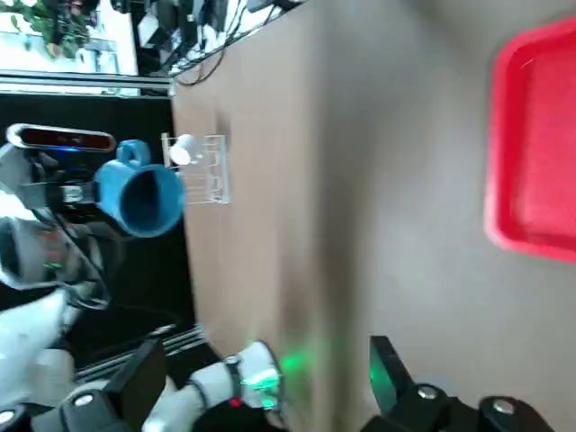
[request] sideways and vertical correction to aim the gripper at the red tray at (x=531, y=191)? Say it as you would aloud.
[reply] right: thirteen inches, then up: two inches
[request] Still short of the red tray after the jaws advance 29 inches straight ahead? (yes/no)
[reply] no
